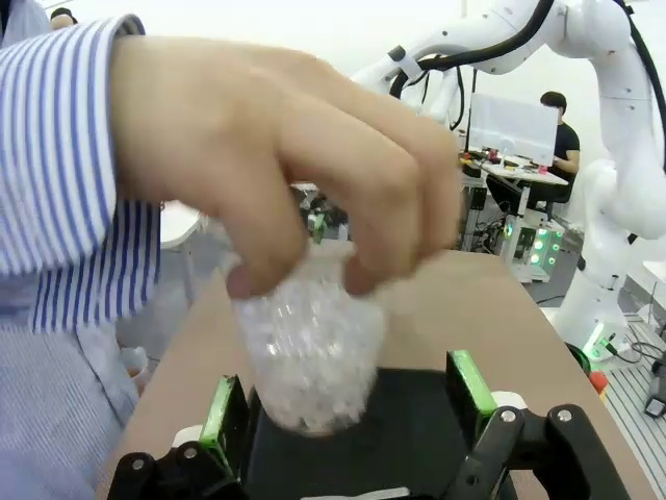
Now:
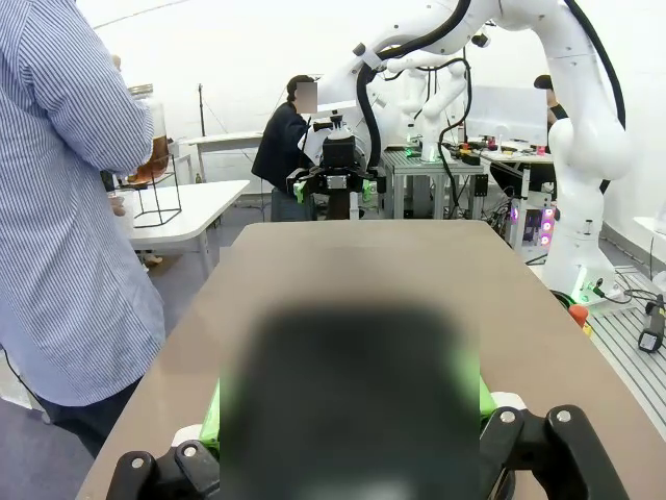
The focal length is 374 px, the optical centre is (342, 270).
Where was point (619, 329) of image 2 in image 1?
[625, 387]
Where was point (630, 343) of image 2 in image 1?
[635, 403]
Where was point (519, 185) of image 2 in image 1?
[517, 202]
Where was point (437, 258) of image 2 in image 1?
[455, 304]
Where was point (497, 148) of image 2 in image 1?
[500, 162]
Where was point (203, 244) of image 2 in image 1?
[185, 245]
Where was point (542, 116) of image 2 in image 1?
[550, 136]
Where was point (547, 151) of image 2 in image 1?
[550, 171]
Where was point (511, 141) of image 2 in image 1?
[514, 156]
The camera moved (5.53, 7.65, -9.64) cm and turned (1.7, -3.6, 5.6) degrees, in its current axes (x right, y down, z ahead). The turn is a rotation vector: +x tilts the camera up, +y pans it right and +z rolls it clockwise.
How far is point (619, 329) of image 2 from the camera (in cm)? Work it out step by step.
In image 1: (625, 387)
Lens distortion: too large to triangulate
Depth ≈ 63.3 cm
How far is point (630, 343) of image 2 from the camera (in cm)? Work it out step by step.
In image 1: (635, 403)
Lens distortion: too large to triangulate
Depth ≈ 58.9 cm
